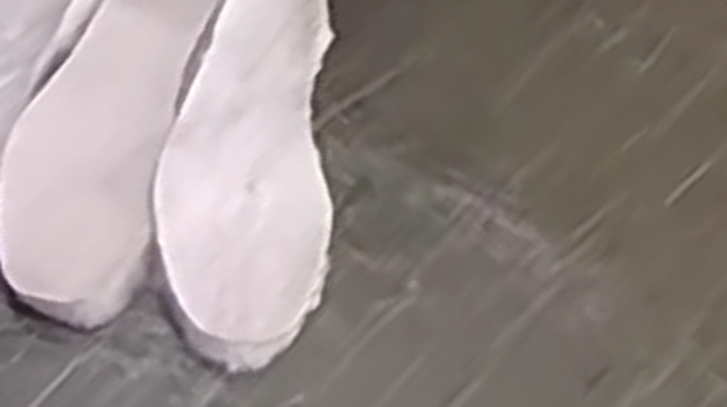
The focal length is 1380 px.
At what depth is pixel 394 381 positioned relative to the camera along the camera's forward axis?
2.253 feet

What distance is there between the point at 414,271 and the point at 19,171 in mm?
219

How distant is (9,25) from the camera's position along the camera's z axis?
784mm

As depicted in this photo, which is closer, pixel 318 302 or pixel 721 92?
pixel 318 302

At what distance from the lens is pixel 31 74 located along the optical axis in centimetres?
76.8

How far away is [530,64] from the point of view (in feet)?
2.71

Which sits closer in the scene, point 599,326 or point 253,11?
point 599,326

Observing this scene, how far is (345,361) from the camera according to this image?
692 mm

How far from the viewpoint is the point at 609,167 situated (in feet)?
2.57

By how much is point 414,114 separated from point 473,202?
68mm

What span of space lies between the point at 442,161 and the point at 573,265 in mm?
97

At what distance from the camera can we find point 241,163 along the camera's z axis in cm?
74.0

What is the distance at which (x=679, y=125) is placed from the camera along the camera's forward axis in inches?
31.63

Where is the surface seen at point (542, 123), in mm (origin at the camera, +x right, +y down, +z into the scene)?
(102, -46, 799)

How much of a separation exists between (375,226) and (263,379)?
11.6 cm

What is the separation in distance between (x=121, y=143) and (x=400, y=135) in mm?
159

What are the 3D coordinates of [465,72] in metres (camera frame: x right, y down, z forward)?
(0.059, -0.077, 0.816)

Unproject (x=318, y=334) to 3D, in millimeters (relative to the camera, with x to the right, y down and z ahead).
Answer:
(-23, 66, 698)

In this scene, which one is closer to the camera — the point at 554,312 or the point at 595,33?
the point at 554,312

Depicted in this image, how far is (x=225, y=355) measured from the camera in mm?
673

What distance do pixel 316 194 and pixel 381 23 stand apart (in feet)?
0.50
